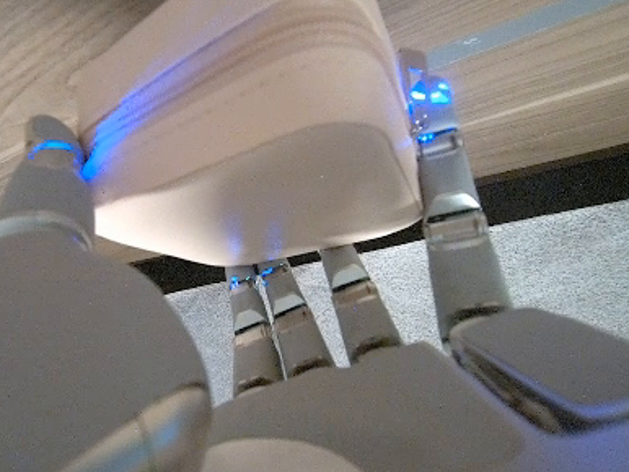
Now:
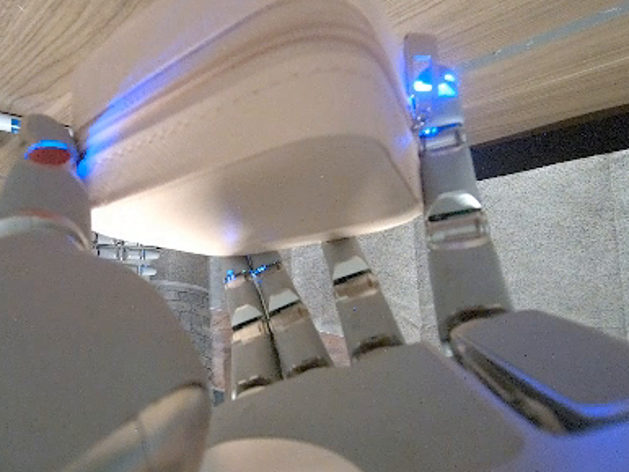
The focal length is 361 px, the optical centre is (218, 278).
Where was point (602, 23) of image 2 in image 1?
[456, 63]
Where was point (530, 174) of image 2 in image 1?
[389, 253]
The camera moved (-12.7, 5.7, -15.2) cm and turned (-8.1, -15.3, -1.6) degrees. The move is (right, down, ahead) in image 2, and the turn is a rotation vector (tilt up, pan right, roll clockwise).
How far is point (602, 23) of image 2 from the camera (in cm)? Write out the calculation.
Same point in image 1: (456, 63)
Lens distortion: small, but non-square pixels can throw off triangulation
Depth ≈ 30.8 cm
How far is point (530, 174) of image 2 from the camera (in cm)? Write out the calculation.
Same point in image 1: (389, 253)
Lens distortion: small, but non-square pixels can throw off triangulation
Depth ≈ 48.8 cm
